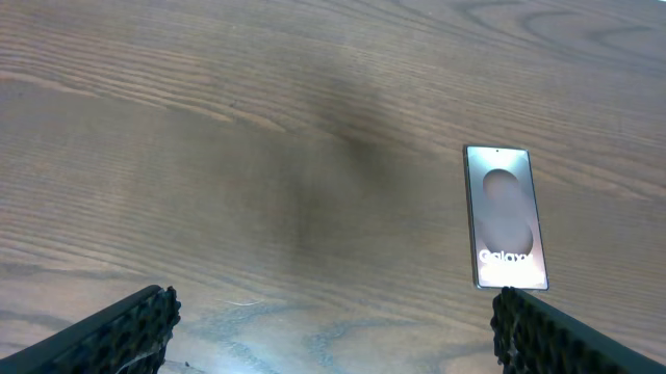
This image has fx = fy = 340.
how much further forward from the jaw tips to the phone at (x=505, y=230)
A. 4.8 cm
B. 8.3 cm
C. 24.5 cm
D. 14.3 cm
C.
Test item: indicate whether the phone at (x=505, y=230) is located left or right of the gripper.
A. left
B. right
B.
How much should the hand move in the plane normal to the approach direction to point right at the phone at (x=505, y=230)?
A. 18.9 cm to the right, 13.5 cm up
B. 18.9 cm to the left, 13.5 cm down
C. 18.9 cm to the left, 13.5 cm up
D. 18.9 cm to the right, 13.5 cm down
D.
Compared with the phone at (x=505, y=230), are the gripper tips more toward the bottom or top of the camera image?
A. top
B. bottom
B.
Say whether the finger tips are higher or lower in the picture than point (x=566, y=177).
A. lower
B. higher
A.
